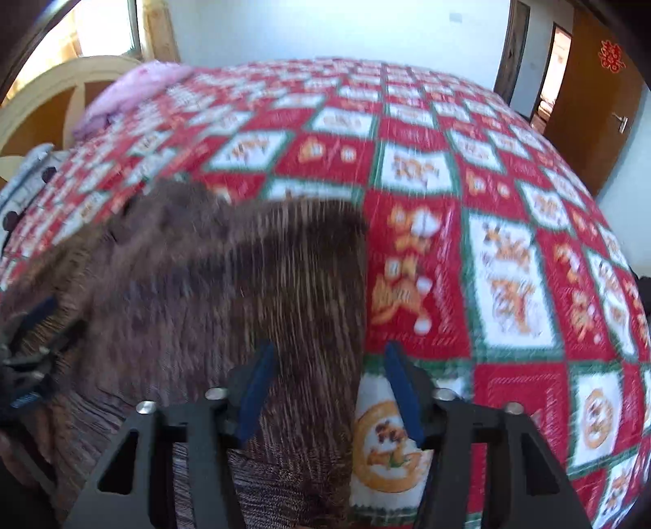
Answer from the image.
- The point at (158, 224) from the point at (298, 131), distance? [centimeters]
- 20.5 centimeters
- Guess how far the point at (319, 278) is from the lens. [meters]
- Somewhere near 0.148 meters.
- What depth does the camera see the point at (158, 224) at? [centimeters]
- Roughly 17.7 centimeters from the viewpoint.
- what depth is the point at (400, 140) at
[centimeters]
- Depth: 27.3 centimeters.
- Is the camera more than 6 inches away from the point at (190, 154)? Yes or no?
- yes
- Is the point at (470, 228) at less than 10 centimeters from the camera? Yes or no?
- no
